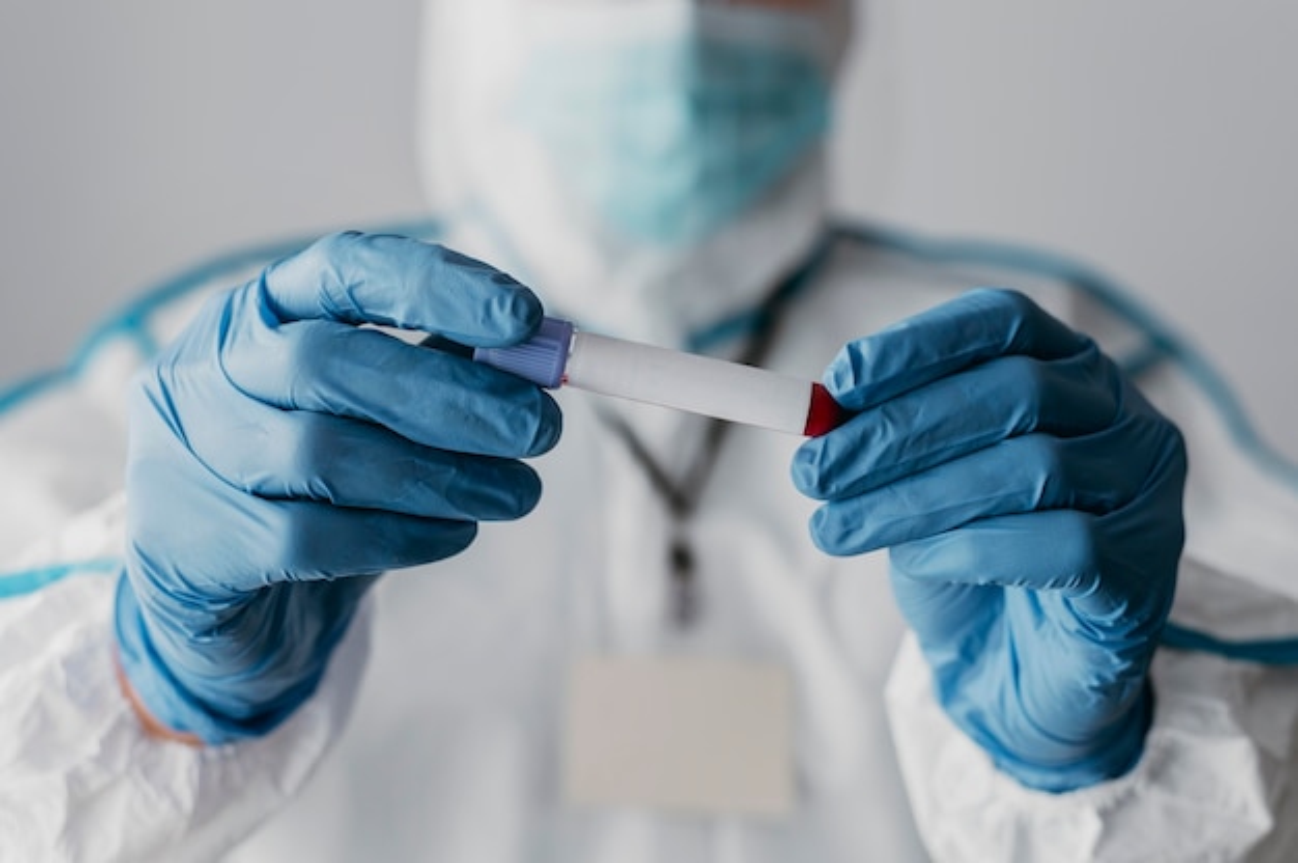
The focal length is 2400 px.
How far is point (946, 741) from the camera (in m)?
0.787
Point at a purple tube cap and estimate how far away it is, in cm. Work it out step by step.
Location: (535, 353)
Endpoints: (475, 359), (571, 345)
Size in pixels = √((571 - 475)² + (359 - 345)²) = 97 px
True size ≈ 2.7 cm
Depth = focal length · true size / size in pixels = 2400 · 2.7 / 97 = 66.8 cm
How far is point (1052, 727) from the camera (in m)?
0.754
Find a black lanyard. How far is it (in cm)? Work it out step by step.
Location: (712, 436)
Endpoints: (674, 623), (828, 237)
Size in pixels = √((828 - 674)² + (623 - 237)²) = 416 px
True size ≈ 15.7 cm
Depth = focal length · true size / size in pixels = 2400 · 15.7 / 416 = 90.6 cm
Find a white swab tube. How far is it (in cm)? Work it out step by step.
Location: (668, 380)
Endpoints: (477, 351), (847, 413)
Size in pixels = √((847 - 477)² + (413 - 351)²) = 375 px
True size ≈ 10.5 cm
Depth = focal length · true size / size in pixels = 2400 · 10.5 / 375 = 67.2 cm
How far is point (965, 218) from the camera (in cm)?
120.7
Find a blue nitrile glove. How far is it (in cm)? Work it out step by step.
Location: (312, 467)
Endpoints: (137, 696), (469, 260)
Size in pixels = √((469 - 137)² + (696 - 260)²) = 548 px
True size ≈ 16.0 cm
Depth = focal length · true size / size in pixels = 2400 · 16.0 / 548 = 70.1 cm
